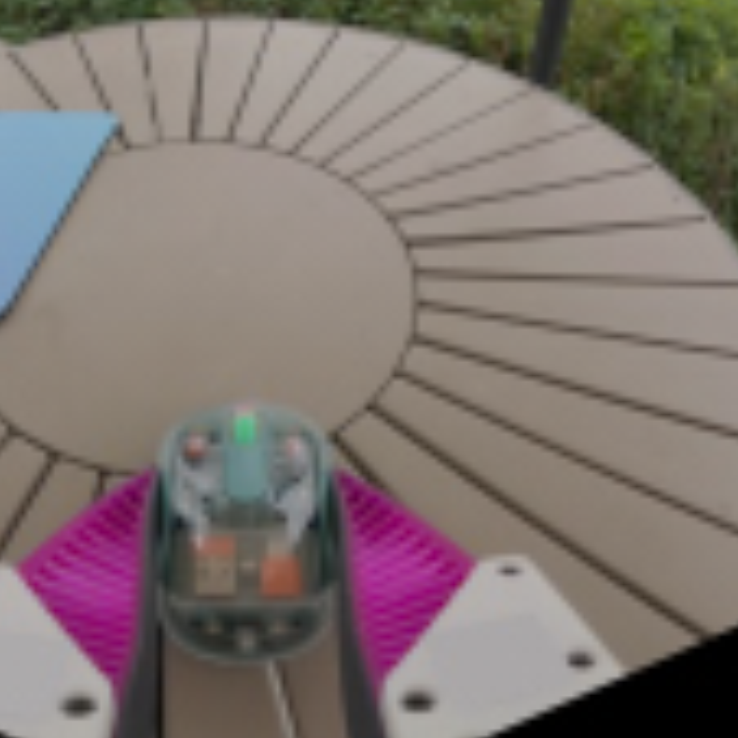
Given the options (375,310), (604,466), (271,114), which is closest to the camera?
(604,466)

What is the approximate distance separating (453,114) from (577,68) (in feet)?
4.22

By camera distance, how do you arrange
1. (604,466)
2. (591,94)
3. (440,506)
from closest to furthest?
(440,506)
(604,466)
(591,94)

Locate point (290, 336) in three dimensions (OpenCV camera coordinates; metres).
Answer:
(-0.036, -0.015, 0.260)

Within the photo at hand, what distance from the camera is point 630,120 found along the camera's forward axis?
1.50 meters

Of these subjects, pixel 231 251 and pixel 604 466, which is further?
pixel 231 251

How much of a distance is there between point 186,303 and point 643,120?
171.3cm

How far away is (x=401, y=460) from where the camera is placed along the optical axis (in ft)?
0.76

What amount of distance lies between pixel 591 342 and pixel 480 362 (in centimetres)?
6.9

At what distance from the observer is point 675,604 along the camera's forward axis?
0.20 m

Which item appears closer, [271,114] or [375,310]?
[375,310]

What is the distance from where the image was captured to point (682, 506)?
23.4cm

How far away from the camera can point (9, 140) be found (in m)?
0.32

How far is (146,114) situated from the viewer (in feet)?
1.21

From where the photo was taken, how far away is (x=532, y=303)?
11.84 inches

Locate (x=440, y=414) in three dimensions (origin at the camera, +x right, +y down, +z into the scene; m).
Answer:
(0.032, 0.020, 0.247)

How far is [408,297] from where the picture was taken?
0.945 feet

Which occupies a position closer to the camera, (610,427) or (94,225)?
(610,427)

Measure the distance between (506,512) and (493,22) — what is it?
1454 millimetres

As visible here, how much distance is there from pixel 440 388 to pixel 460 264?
87 millimetres

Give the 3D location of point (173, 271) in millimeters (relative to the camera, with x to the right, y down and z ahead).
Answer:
(-98, -48, 273)

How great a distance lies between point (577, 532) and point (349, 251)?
18.6 cm

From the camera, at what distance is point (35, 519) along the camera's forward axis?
183mm
